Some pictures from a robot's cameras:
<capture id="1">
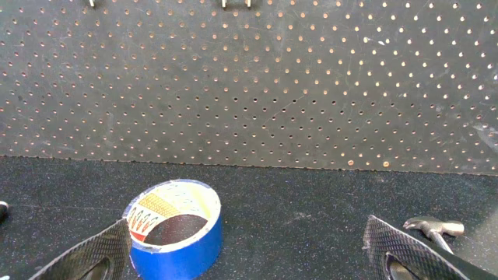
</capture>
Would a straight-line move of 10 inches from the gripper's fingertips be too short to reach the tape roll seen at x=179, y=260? no
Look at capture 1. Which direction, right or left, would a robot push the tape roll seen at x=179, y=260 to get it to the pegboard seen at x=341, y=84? right
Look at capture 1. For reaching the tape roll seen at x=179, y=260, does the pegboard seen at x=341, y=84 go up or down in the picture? down
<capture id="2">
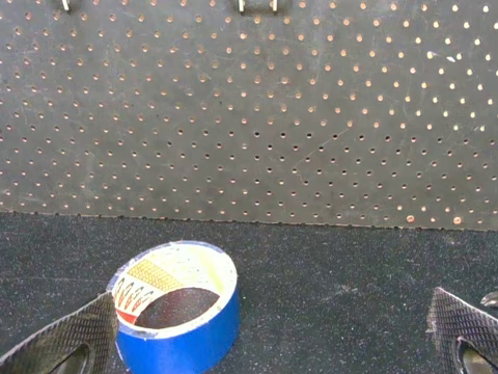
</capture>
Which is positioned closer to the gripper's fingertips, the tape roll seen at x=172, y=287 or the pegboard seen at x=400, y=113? tape roll
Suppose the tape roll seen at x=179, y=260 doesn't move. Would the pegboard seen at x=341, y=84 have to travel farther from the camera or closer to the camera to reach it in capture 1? closer
